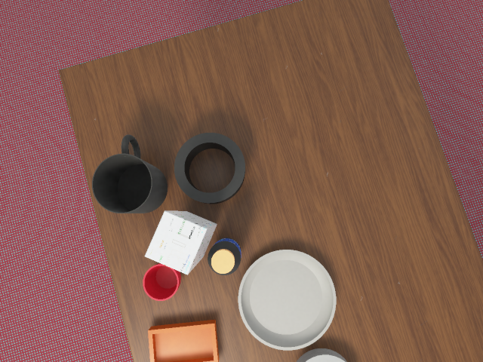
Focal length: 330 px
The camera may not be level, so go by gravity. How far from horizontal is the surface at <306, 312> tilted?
Roughly 0°.

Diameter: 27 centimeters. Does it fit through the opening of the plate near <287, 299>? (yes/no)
No.

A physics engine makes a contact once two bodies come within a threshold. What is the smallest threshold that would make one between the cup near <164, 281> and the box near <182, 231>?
Roughly 2 centimeters.

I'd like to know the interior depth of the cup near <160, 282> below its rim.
Roughly 4 centimeters.

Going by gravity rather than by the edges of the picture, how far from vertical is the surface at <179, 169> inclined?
Roughly 90°.

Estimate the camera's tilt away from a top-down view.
Roughly 5°.

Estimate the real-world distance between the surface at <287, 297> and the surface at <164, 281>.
Roughly 20 centimeters.

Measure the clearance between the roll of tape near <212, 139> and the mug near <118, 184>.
Roughly 2 centimeters.

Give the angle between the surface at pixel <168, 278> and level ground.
Roughly 0°.

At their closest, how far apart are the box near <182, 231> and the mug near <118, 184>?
Roughly 4 centimeters.

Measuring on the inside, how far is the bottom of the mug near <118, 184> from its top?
Roughly 9 centimeters.

